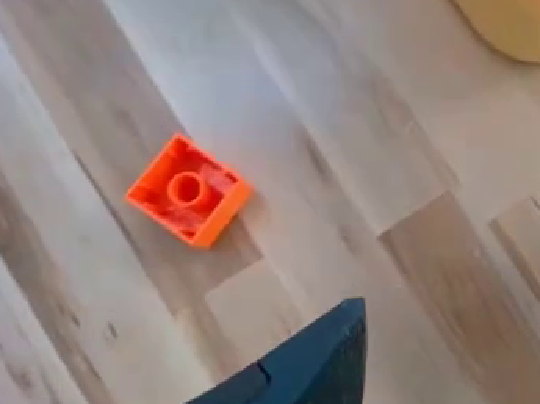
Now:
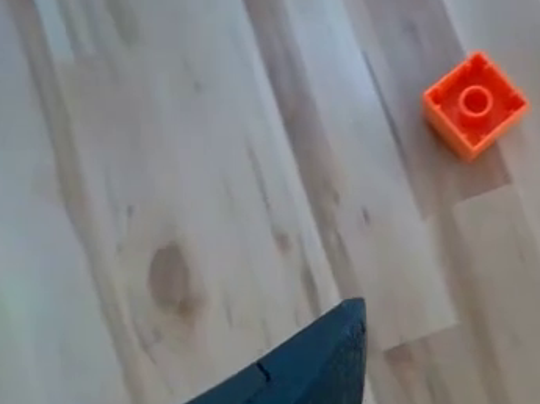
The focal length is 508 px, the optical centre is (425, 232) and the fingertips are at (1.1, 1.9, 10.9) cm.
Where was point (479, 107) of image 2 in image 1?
[193, 194]
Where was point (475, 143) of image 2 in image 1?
[193, 232]
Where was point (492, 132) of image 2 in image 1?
[207, 220]
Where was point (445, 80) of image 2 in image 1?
[147, 175]
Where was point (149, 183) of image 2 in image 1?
out of view
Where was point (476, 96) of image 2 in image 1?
[187, 183]
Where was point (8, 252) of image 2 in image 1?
out of view
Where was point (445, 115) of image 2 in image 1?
[153, 211]
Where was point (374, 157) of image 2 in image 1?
[111, 267]
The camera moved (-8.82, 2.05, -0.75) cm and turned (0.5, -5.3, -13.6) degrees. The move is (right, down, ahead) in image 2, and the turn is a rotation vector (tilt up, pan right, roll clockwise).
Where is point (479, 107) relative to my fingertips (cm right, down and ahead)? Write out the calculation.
Match in image 1: (193, 194)
Lens distortion: small
Corrected for the turn = (193, 194) rotated by (-0.5, 5.3, 13.6) degrees = (262, 154)
Shift in x = 262 - 479 = -217 px
Pixels from centre = 262 - 425 = -163 px
Depth = (focal length · move right - pixels from centre · move ahead) / shift = (508 · (-8.82) - (-163) · (-0.75)) / (-217) = (-4480.56 - 122.25) / (-217) = -4602.81 / (-217) = 21.2 cm
Right of the camera = (x - centre x) · depth / focal length = (479 - 425) · 21.2 / 508 = 2.3 cm
Down from the camera = (y - centre y) · depth / focal length = (107 - 232) · 21.2 / 508 = -5.2 cm
From the fingertips = (right, down, depth) - fingertips = (2.3, -5.2, 21.2) - (1.1, 1.9, 10.9) = (1.2, -7.1, 10.3) cm
Between the fingers? no
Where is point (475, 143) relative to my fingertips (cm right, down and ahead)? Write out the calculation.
Match in image 1: (193, 232)
Lens distortion: small
Corrected for the turn = (193, 232) rotated by (-0.5, 5.3, 13.6) degrees = (253, 189)
Shift in x = 253 - 475 = -222 px
Pixels from centre = 253 - 425 = -172 px
Depth = (focal length · move right - pixels from centre · move ahead) / shift = (508 · (-8.82) - (-172) · (-0.75)) / (-222) = (-4480.56 - 129) / (-222) = -4609.56 / (-222) = 20.8 cm
Right of the camera = (x - centre x) · depth / focal length = (475 - 425) · 20.8 / 508 = 2.0 cm
Down from the camera = (y - centre y) · depth / focal length = (143 - 232) · 20.8 / 508 = -3.6 cm
From the fingertips = (right, down, depth) - fingertips = (2.0, -3.6, 20.8) - (1.1, 1.9, 10.9) = (0.9, -5.5, 9.9) cm
Between the fingers? no
